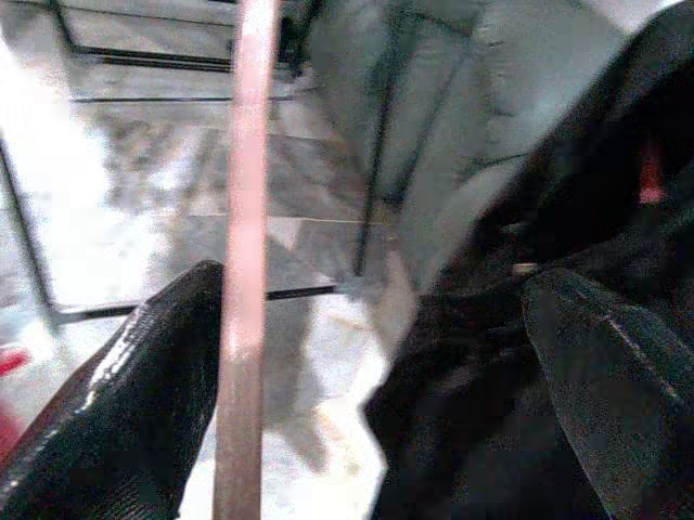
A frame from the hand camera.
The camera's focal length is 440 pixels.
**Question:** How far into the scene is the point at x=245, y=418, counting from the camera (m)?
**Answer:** 0.069 meters

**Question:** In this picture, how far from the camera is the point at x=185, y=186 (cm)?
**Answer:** 96.4 centimeters

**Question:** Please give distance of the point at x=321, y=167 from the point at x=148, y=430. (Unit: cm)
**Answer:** 106.3 centimeters

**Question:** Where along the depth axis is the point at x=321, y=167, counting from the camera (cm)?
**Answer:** 109.6 centimeters

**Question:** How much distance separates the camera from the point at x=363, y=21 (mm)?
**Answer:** 835 millimeters

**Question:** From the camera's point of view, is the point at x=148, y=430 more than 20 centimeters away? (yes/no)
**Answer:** No

